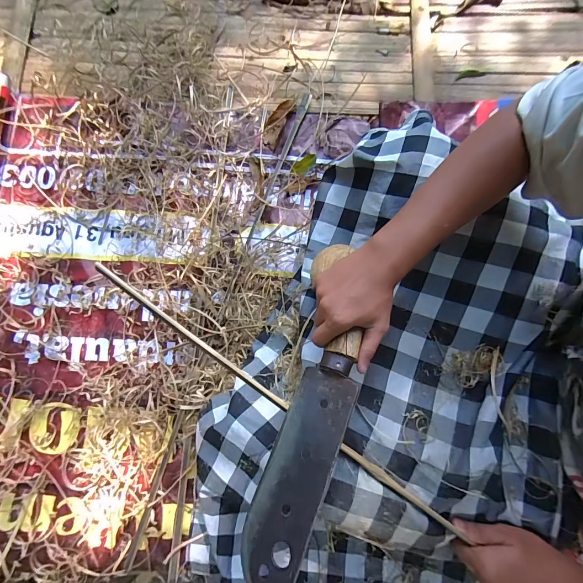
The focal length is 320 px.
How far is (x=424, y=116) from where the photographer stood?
1.500ft

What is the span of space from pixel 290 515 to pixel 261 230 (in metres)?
0.45

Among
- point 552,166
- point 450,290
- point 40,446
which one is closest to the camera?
point 552,166

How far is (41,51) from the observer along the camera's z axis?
69.6 centimetres

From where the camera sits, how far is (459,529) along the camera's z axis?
35.2 cm

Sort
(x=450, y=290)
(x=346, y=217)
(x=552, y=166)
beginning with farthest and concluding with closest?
(x=346, y=217) → (x=450, y=290) → (x=552, y=166)

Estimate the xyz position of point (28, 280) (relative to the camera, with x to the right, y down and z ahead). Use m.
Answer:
(-0.480, -0.021, 0.578)

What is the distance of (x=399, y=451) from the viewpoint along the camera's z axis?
364 mm

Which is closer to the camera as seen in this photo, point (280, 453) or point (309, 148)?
point (280, 453)

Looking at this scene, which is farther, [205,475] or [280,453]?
[205,475]

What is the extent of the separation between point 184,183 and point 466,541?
682 mm

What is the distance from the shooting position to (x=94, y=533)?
1.671 ft

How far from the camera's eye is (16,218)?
59.3 cm

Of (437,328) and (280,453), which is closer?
(280,453)

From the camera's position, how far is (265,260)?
22.70 inches

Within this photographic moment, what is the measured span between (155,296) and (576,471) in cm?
61.1

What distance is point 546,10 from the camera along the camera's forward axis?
686 millimetres

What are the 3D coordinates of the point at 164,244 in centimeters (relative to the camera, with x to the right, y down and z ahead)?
(-23.2, -8.6, 57.9)

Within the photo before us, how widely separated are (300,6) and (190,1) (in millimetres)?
240

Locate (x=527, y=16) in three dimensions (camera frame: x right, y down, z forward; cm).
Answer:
(51.2, -59.6, 68.6)

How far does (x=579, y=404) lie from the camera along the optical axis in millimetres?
313

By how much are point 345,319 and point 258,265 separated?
282 millimetres

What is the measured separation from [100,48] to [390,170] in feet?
2.31
